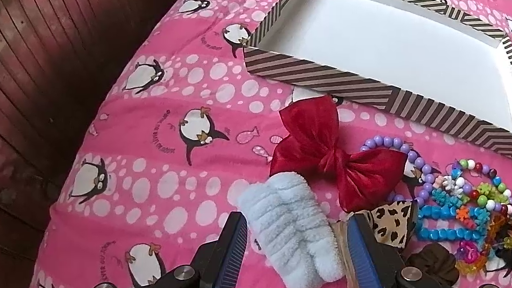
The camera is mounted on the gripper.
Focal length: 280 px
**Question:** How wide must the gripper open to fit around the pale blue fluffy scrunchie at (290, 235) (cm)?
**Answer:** 4.7

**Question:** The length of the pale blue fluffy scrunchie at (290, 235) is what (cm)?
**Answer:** 7.8

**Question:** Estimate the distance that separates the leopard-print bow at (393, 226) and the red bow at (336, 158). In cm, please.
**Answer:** 6.7

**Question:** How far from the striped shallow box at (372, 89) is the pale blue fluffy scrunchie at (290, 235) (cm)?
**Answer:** 15.0

